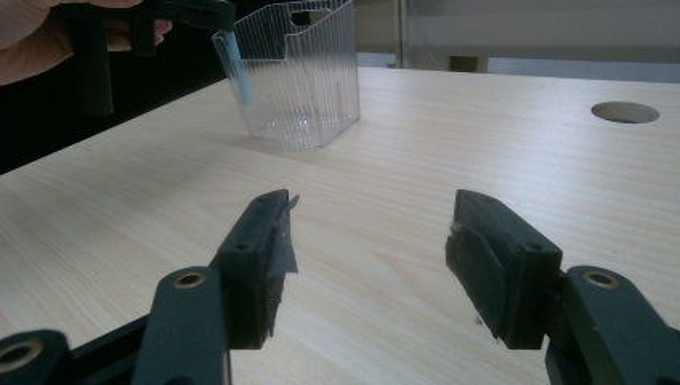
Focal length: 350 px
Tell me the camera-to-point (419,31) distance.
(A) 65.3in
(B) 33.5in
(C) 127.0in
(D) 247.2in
A
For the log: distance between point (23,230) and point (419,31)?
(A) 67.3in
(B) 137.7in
A
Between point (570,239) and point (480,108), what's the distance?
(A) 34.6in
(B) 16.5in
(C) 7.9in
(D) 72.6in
C
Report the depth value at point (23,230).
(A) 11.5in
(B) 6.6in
A
